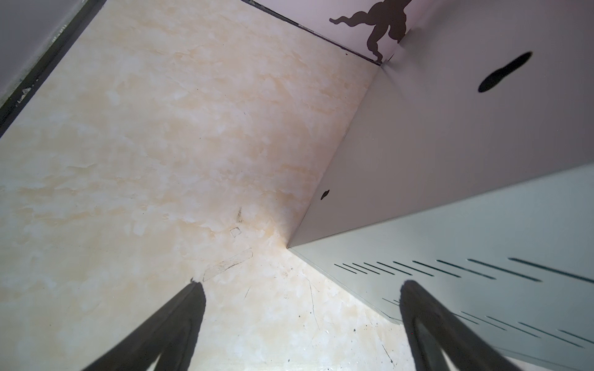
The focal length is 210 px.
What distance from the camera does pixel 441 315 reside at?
71 mm

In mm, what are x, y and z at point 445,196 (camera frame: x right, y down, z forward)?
(71, 9, 101)

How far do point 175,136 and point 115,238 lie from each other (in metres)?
0.15

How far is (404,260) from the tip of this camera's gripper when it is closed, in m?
0.10

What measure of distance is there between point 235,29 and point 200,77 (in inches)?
5.75

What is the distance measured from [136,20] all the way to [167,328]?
18.99 inches

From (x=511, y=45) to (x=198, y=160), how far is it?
1.130 ft

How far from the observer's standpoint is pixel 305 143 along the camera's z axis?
1.311ft

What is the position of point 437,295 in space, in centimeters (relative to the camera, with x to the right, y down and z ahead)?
(11.8, 9.6, 17.9)

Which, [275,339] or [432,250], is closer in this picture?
[432,250]

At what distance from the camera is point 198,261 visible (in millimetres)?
273

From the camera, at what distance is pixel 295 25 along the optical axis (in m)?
0.53

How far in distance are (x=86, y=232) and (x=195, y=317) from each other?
25.8cm

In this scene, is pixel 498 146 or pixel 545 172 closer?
pixel 545 172

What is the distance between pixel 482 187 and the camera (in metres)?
0.09

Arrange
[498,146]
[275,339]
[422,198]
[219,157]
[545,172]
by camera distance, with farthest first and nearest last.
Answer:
[219,157] > [275,339] > [422,198] > [498,146] > [545,172]

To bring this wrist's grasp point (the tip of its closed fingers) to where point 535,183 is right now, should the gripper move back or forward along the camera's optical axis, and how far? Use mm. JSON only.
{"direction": "back", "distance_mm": 22}

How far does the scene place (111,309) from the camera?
0.23 metres

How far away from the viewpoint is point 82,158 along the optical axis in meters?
0.27

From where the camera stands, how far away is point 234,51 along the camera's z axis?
16.35 inches

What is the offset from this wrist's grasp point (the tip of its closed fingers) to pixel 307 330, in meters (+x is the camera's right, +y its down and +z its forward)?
(0.011, 0.151, 0.196)

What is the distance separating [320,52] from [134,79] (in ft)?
1.28

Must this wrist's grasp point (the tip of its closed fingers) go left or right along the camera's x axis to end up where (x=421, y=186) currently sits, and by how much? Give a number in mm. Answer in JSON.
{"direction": "right", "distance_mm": 71}

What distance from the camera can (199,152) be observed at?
322mm

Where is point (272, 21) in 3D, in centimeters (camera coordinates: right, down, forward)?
(-6.6, -33.9, 48.5)

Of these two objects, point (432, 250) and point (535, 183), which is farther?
point (432, 250)

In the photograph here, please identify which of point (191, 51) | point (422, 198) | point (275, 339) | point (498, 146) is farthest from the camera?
point (191, 51)
